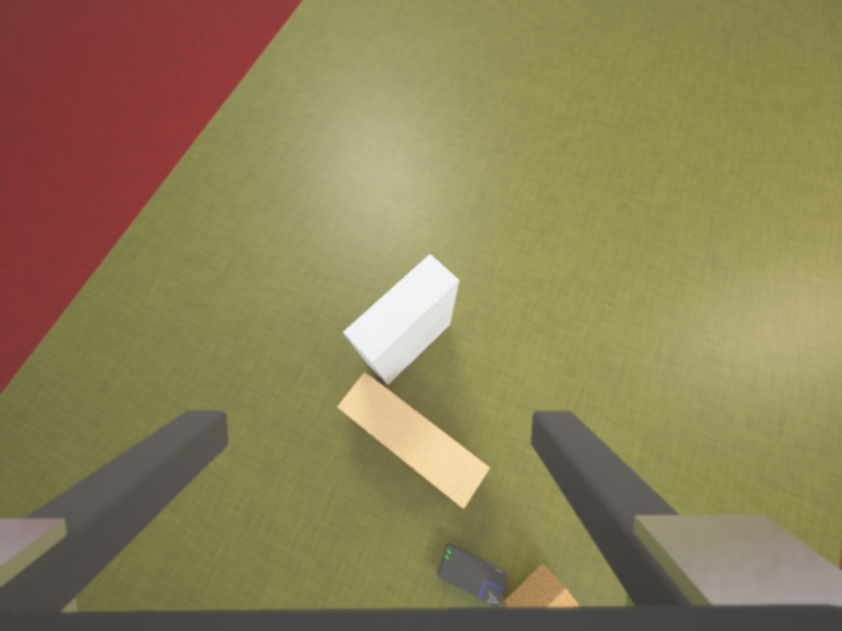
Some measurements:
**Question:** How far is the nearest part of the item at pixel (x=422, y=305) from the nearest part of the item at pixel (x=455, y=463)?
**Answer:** 0.3 in

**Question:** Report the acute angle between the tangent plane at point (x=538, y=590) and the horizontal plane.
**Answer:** 90 degrees

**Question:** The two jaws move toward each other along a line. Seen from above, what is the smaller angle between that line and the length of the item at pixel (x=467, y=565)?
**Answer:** 24 degrees

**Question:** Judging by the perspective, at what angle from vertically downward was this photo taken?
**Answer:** 18 degrees

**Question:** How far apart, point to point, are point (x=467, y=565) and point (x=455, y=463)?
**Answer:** 4.8 in

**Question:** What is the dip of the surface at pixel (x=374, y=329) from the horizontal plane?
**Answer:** 0 degrees

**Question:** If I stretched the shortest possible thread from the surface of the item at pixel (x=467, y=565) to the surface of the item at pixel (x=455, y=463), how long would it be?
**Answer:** 1.9 in

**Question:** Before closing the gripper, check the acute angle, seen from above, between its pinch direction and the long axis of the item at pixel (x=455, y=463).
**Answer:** 37 degrees

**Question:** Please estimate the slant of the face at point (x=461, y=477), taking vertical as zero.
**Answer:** 90 degrees

